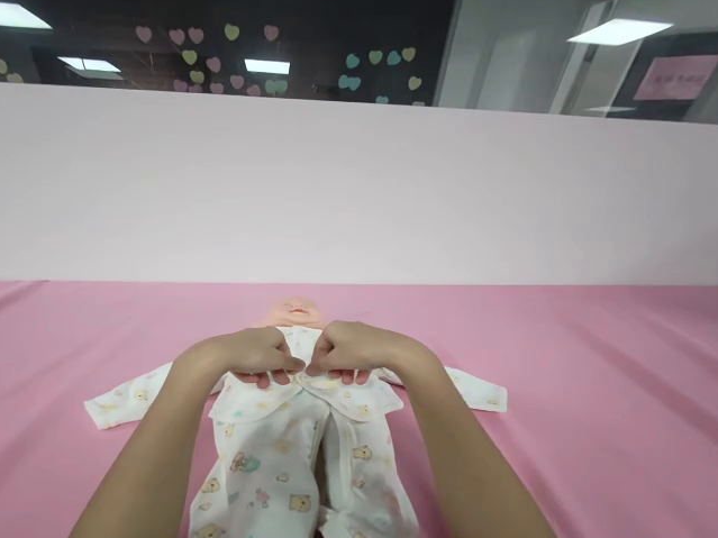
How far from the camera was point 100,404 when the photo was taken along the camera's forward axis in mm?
332

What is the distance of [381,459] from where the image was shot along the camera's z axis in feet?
0.912

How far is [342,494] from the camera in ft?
0.761

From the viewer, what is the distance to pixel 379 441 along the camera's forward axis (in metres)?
0.298

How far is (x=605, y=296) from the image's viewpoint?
1.026 meters

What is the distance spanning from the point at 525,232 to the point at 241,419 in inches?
30.81

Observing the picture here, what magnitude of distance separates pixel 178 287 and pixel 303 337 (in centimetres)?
50.2

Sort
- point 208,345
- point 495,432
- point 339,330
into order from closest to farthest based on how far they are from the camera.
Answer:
point 208,345 < point 339,330 < point 495,432

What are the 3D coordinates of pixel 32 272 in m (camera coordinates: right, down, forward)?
(-0.737, 0.003, 0.711)

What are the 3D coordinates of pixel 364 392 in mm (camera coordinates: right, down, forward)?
(6, 171, 348)

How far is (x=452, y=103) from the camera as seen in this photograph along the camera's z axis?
2139mm

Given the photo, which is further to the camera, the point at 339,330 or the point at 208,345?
the point at 339,330

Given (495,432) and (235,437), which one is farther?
(495,432)

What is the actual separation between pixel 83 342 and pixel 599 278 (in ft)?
3.665

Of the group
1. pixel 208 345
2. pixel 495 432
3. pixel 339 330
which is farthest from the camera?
pixel 495 432

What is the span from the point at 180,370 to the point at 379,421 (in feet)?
0.693

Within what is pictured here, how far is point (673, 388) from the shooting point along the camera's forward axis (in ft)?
1.855

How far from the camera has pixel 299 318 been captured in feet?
1.565

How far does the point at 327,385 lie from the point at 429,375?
137 mm

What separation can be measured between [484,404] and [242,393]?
30.5 centimetres

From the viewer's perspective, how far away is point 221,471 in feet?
0.884

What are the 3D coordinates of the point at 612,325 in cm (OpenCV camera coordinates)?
(55.0, 17.4, 83.6)
